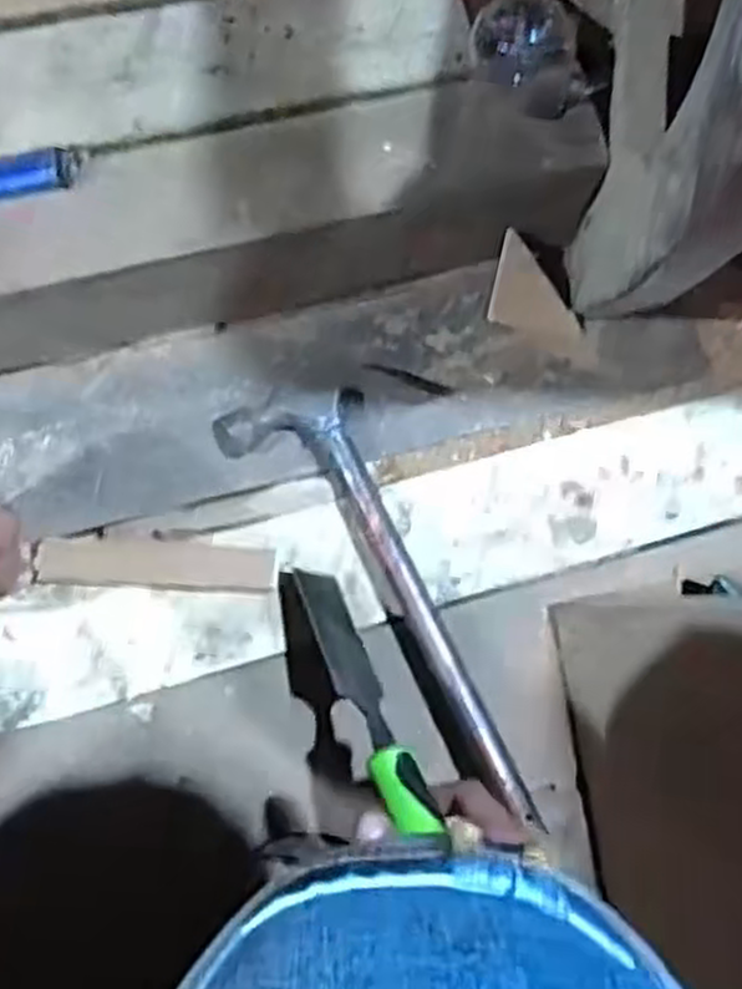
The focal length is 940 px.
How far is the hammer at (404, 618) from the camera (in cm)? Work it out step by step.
Edge pixels: (234, 411), (544, 827)
Physical span across the line of sight ≈ 33.4 cm
Apparent span = √((544 − 234)² + (827 − 411)²) = 519 px
Distance from the camera = focal length × physical span ÷ apparent span = 940 × 33.4 ÷ 519 = 60.5 cm
